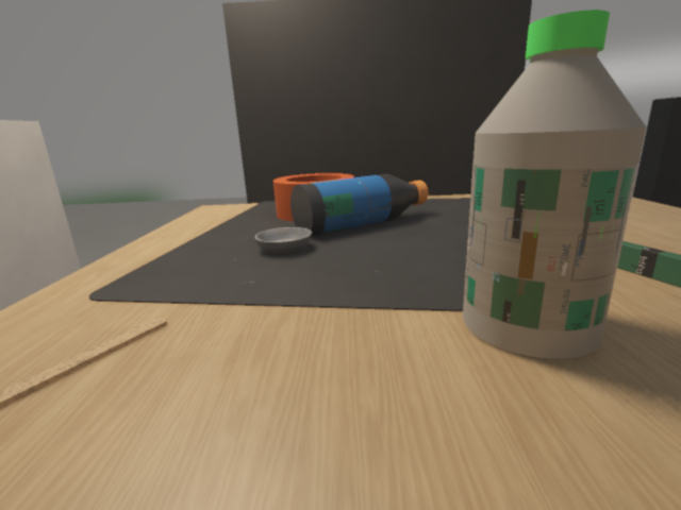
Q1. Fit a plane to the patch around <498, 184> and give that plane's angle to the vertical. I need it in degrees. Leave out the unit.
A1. 0

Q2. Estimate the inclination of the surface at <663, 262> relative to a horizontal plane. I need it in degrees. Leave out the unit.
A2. 90

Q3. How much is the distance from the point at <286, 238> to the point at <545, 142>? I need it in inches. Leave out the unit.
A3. 10.6

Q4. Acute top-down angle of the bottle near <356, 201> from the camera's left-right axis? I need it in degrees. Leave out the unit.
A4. 30

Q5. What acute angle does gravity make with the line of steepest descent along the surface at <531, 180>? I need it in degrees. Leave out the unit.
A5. 0

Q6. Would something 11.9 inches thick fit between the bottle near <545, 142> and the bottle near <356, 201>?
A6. No.

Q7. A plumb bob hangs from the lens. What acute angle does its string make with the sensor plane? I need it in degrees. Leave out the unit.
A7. 19

